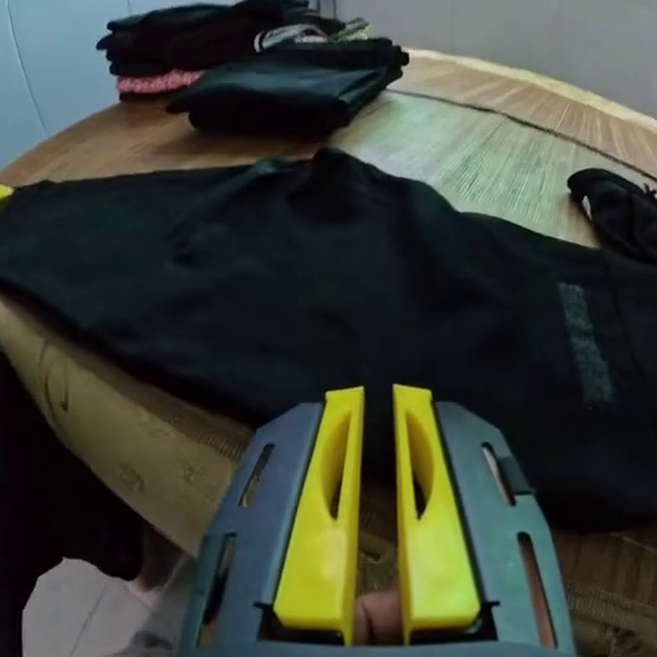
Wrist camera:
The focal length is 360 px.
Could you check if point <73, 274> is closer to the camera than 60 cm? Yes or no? yes
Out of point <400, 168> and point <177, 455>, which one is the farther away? Point <400, 168> lies farther out.
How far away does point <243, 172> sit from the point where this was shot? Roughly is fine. Estimated at 39 cm.
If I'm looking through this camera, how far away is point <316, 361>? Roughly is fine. 22 cm from the camera.
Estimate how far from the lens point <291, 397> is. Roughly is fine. It's 21 cm away.
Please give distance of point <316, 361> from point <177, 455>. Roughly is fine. Just about 11 cm.
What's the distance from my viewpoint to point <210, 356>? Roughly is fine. Its depth is about 23 cm.
